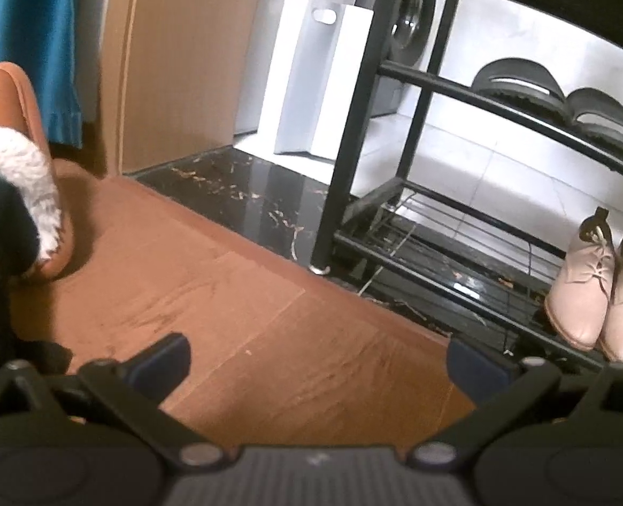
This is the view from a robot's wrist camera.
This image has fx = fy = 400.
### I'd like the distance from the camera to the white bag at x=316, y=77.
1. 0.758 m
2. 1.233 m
1

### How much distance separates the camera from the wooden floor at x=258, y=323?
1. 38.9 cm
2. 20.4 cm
1

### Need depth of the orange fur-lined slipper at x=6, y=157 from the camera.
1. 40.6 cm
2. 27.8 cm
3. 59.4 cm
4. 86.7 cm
2

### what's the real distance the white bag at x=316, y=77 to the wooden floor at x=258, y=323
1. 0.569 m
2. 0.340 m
1

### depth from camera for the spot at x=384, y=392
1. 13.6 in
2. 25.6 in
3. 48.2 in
1

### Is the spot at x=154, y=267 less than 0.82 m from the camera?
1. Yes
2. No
1

